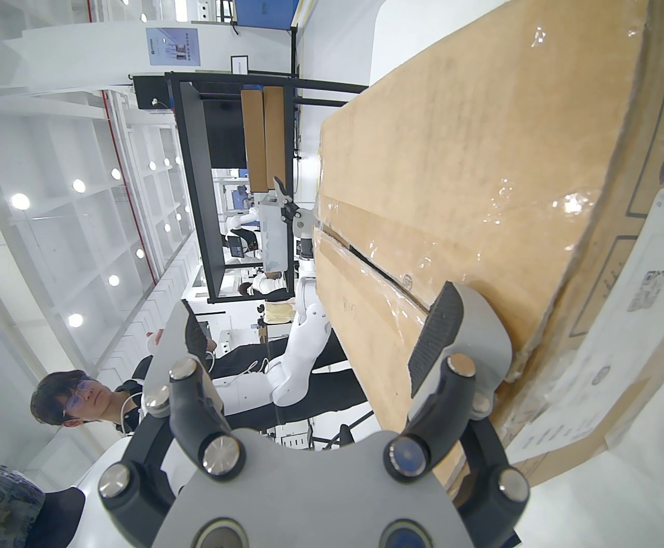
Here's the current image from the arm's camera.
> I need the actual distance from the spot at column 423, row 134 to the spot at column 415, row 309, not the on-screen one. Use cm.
9.6 centimetres
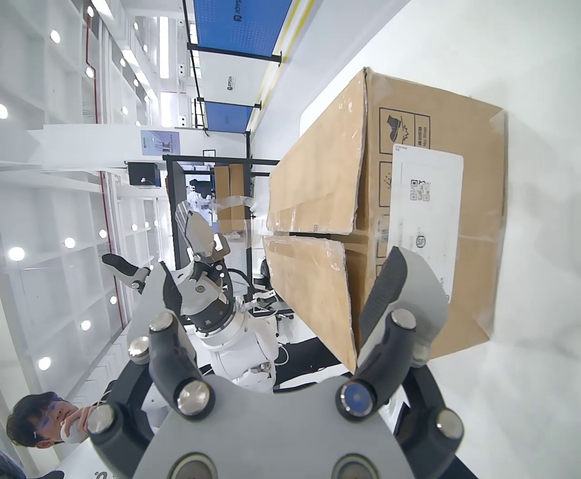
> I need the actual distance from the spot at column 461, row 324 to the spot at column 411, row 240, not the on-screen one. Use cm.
10.9 centimetres
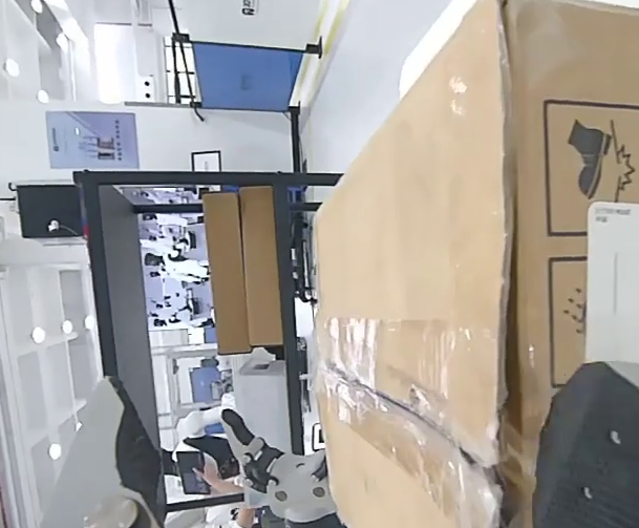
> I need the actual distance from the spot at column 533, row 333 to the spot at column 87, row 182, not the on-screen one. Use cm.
92.8 centimetres
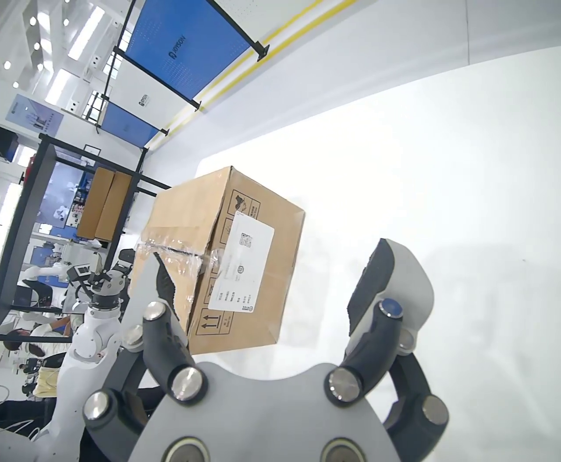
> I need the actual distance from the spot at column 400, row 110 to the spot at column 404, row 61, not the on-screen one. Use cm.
108.5 centimetres
